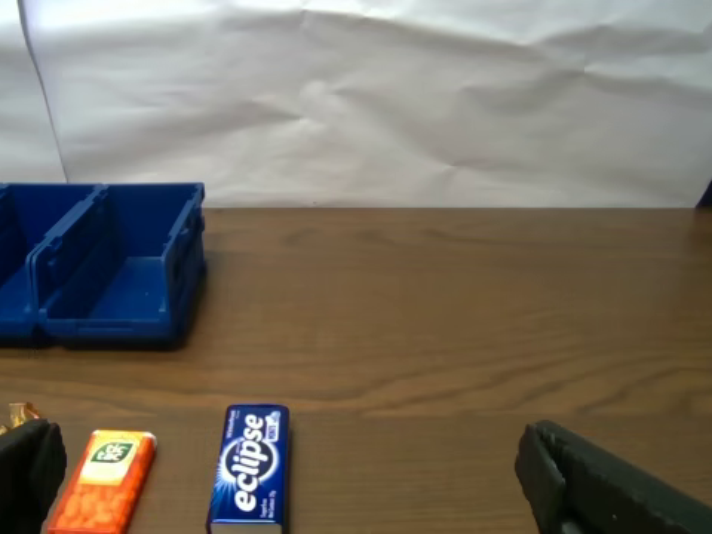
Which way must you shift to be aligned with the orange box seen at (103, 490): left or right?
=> left
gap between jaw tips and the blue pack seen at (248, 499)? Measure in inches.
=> 6.6 inches
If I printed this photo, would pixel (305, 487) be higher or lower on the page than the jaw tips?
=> lower
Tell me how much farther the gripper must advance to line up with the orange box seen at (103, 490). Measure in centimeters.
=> 9.7 centimeters
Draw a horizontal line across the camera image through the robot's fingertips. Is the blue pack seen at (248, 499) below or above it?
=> below
